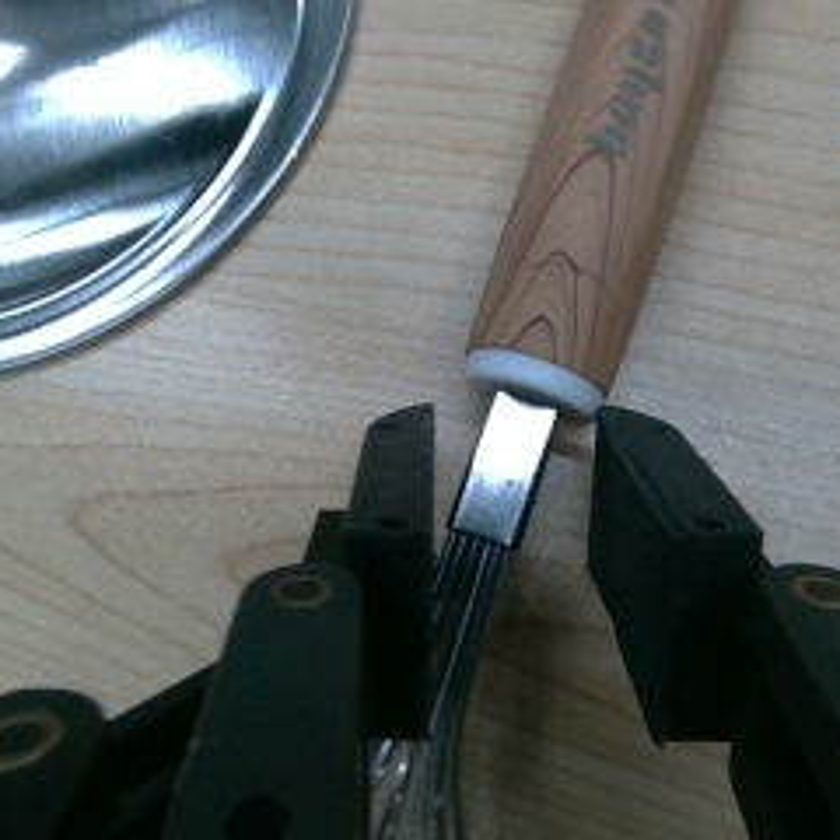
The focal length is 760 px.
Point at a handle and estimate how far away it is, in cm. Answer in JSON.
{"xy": [635, 89], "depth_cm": 10.8}
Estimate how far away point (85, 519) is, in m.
0.124
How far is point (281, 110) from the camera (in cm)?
13.0
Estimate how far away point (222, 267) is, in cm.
13.0
